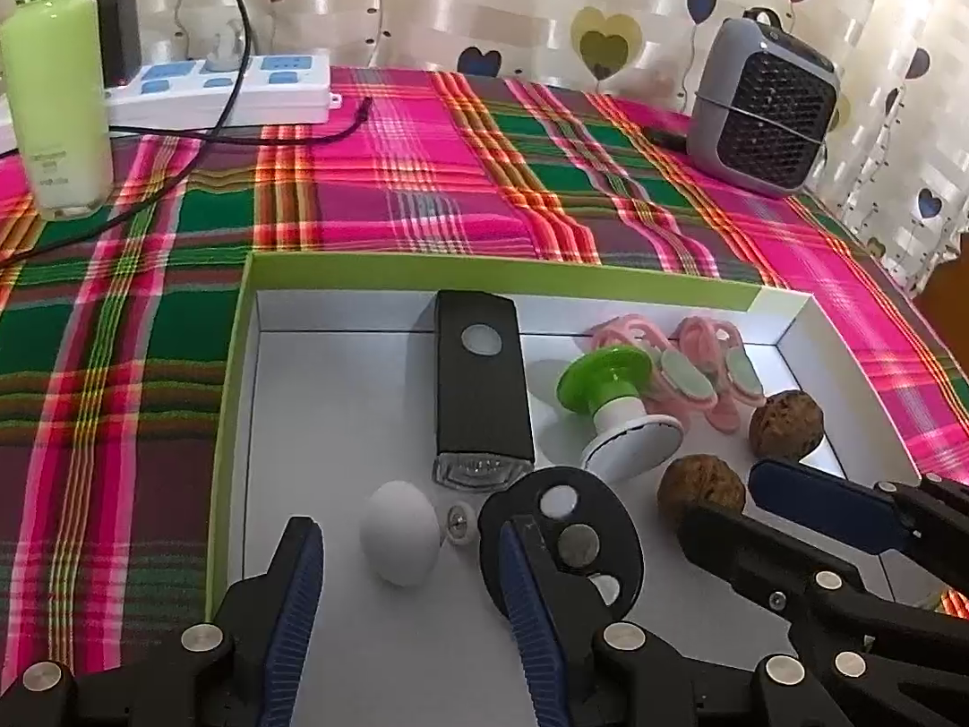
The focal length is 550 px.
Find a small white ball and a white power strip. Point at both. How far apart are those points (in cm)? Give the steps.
Small white ball: pixel (398, 524), depth: about 12.7 cm
White power strip: pixel (287, 87), depth: about 28.8 cm
Gap across the image: about 22.4 cm
Depth gap = 28.8 - 12.7 = 16.1 cm
Distance = sqrt(gap across the image^2 + depth gap^2) = sqrt(22.4^2 + 16.1^2) = 27.6 cm
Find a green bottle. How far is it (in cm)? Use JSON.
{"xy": [49, 43], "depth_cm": 15.8}
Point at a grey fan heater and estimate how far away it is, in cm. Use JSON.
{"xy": [766, 103], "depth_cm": 29.4}
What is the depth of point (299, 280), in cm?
17.3
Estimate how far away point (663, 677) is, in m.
0.065
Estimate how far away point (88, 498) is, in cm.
14.2
